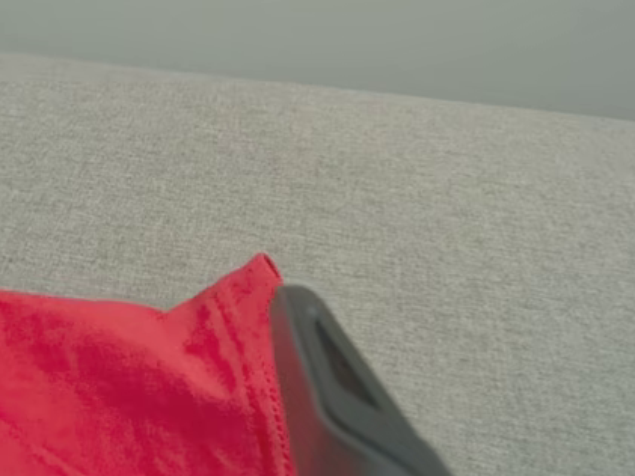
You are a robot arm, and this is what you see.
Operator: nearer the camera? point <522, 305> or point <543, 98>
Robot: point <522, 305>
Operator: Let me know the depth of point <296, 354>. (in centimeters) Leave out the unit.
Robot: 9.5
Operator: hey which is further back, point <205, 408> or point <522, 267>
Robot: point <522, 267>
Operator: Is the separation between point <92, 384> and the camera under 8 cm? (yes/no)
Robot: No.
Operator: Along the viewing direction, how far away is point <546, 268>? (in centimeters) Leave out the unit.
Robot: 29.1
